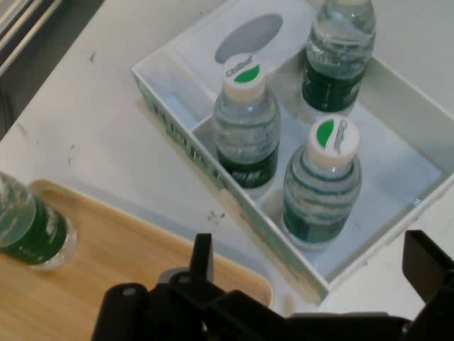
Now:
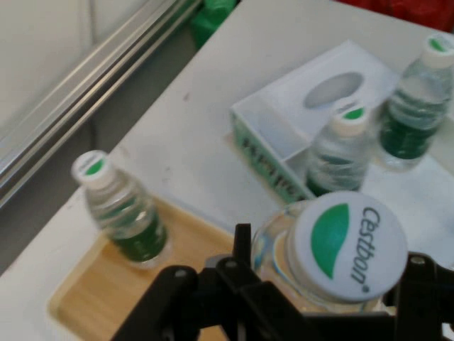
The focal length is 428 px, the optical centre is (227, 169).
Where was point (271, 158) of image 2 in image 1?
[180, 128]
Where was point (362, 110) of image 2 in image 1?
[258, 68]
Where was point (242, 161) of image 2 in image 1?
[157, 130]
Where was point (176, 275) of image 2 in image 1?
on the gripper
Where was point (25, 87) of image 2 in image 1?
out of view
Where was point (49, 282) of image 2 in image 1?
out of view
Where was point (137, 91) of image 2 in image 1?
[51, 52]
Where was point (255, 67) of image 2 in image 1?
[168, 15]
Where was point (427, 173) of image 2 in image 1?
[360, 124]
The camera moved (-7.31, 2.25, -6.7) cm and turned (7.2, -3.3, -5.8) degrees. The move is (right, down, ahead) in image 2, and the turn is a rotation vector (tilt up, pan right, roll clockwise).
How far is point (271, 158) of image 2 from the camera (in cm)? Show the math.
In image 1: (180, 128)
Lens distortion: small
Without the rotation = (180, 128) rotated by (-7.2, 3.3, 5.8) degrees = (207, 179)
Parallax in x = 207 - 271 = -64 px
Pixels from centre = 207 - 227 = -20 px
Depth = (focal length * move right - pixels from centre * move ahead) / parallax = (428 * (-7.31) - (-20) * (-6.7)) / (-64) = (-3128.68 - 134) / (-64) = -3262.68 / (-64) = 51.0 cm
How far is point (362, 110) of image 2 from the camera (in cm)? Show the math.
In image 1: (258, 68)
Lens distortion: small
Without the rotation = (258, 68) rotated by (-7.2, 3.3, 5.8) degrees = (289, 128)
Parallax in x = 289 - 362 = -73 px
Pixels from centre = 289 - 227 = 62 px
Depth = (focal length * move right - pixels from centre * move ahead) / parallax = (428 * (-7.31) - 62 * (-6.7)) / (-73) = (-3128.68 - (-415.4)) / (-73) = -2713.28 / (-73) = 37.2 cm
